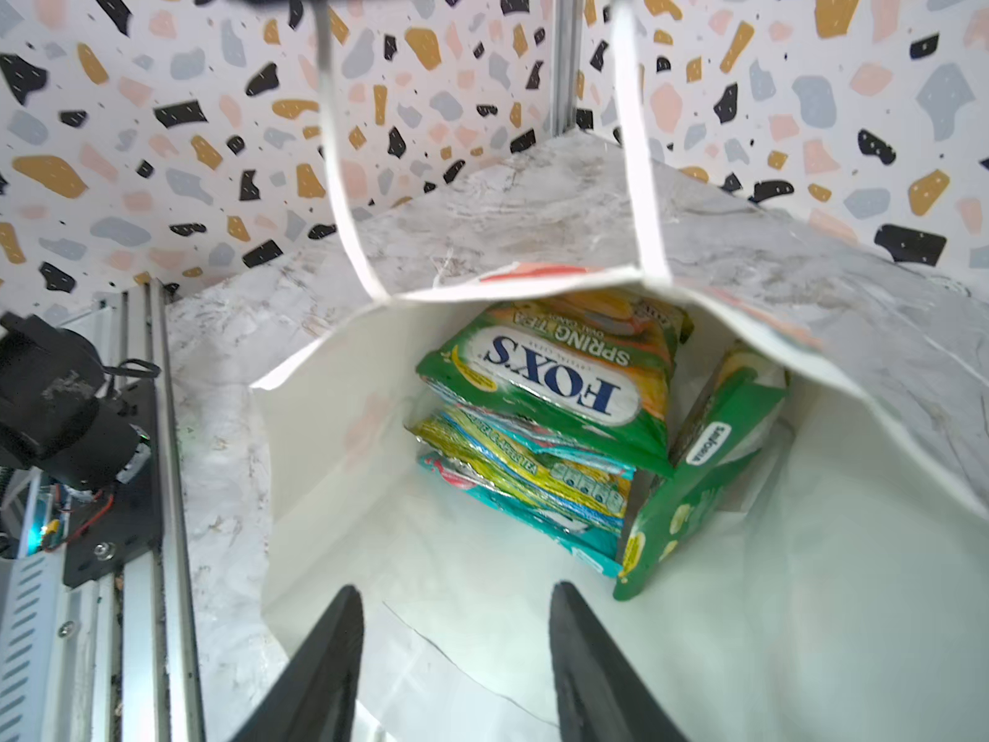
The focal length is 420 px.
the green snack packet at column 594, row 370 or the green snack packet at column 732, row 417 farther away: The green snack packet at column 594, row 370.
